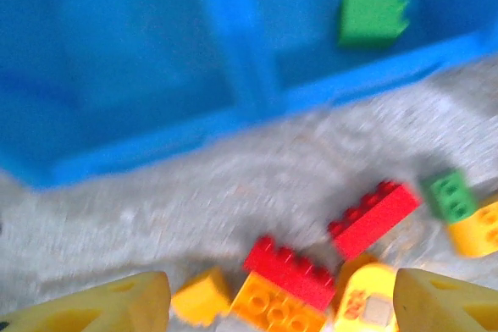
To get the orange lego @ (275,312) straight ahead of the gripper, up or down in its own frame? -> Move the gripper down.
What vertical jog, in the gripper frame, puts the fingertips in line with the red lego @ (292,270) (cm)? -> Move 9.0 cm down.
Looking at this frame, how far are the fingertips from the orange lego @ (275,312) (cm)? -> I estimate 15.9 cm.
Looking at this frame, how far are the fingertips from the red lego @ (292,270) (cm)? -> I estimate 13.7 cm.
